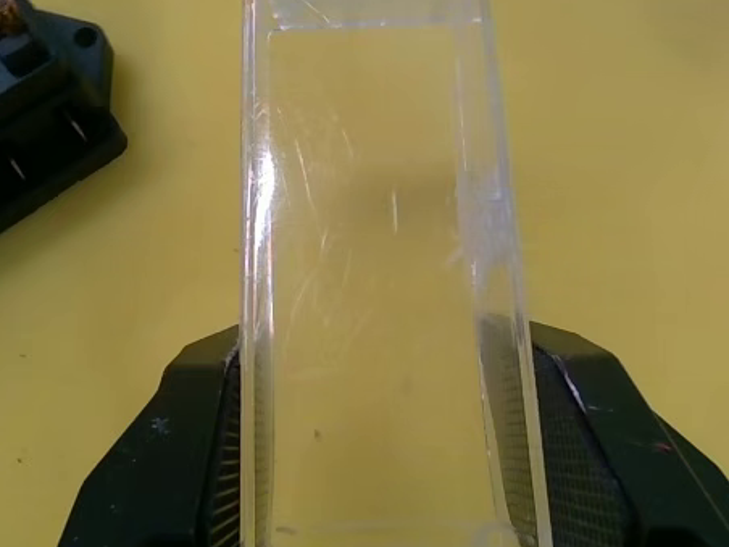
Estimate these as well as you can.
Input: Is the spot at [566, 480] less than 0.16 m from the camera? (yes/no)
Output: Yes.
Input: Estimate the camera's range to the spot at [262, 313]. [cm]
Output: 8.3 cm, roughly.
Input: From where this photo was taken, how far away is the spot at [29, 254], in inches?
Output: I'd say 5.4 in.
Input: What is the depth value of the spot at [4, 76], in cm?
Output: Maybe 11.6 cm.
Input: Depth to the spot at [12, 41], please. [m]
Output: The camera is 0.116 m from the spot at [12, 41].
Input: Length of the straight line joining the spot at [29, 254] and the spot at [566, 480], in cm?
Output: About 12.2 cm apart.
